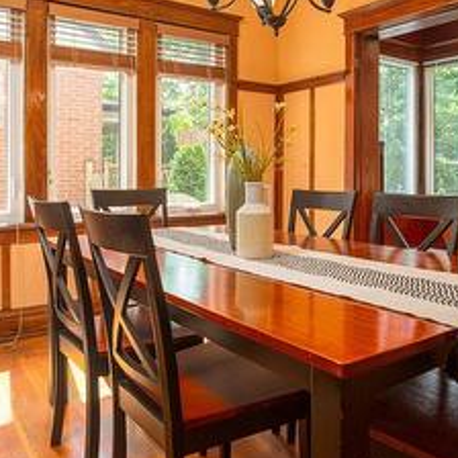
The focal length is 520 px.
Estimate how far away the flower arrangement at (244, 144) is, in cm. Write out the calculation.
Edges: (221, 108), (267, 180)
Physical size: about 32.2 cm
Size in the image = sqrt((267 - 221)^2 + (180 - 108)^2) = 85 px
Distance from the camera = focal length * physical size / size in the image = 520 * 32.2 / 85 = 197.0 cm
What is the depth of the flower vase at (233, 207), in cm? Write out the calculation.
Edges: (233, 166), (233, 250)
Physical size: about 32.8 cm
Size in the image = 250 - 166 = 84 px
Distance from the camera = focal length * physical size / size in the image = 520 * 32.8 / 84 = 203.0 cm
